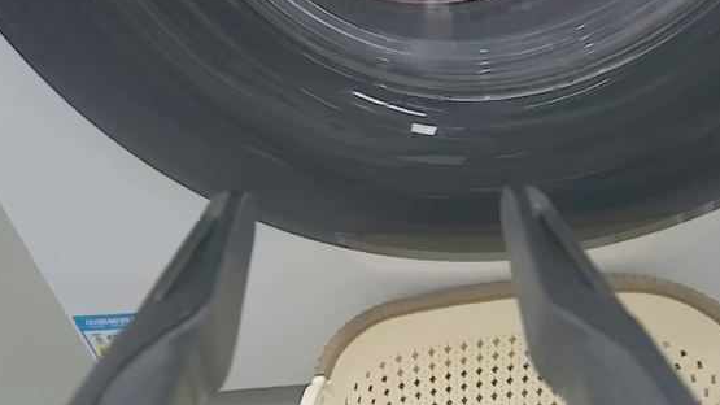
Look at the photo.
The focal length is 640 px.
<question>I want to know how far pixel (x=459, y=318) is from the camera.</question>
<answer>Looks like 16.9 in.</answer>
<question>Pixel (x=46, y=330) vs pixel (x=256, y=356), which is nearer the lens?</question>
<answer>The nearer one is pixel (x=256, y=356).</answer>
<question>Tell me if pixel (x=245, y=375) is farther away than pixel (x=82, y=179).</question>
<answer>yes</answer>
<question>What distance separates pixel (x=35, y=164) from the camera?</question>
<answer>14.3 in or so.</answer>
<question>How far does the camera sit from pixel (x=323, y=277)?</question>
<answer>That's 16.8 in.</answer>
<question>How far is it from pixel (x=35, y=164) over to pixel (x=323, y=277)?</question>
<answer>Around 7.4 in.</answer>
